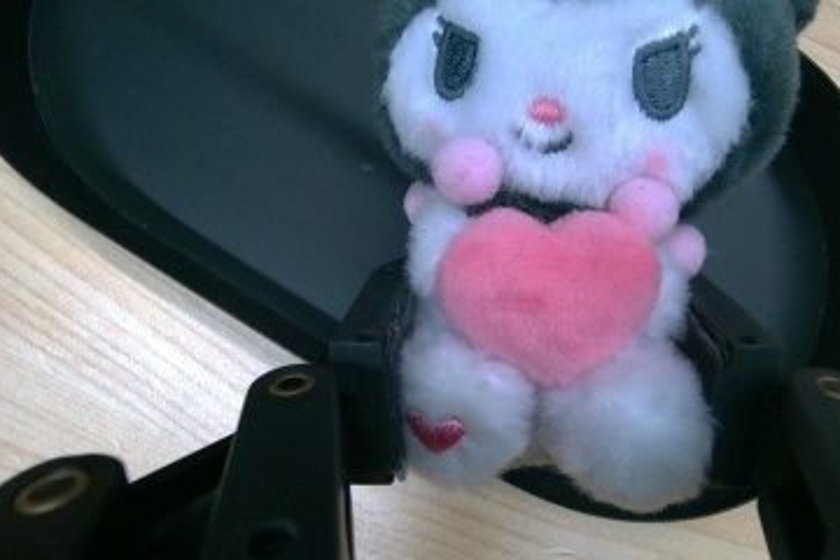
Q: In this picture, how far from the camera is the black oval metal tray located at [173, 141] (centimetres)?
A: 16.7 centimetres
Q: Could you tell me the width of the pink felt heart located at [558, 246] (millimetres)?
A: 26 millimetres
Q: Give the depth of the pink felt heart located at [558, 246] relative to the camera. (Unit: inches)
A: 2.5 inches
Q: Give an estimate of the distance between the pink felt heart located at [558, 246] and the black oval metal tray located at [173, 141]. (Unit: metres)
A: 0.160 metres
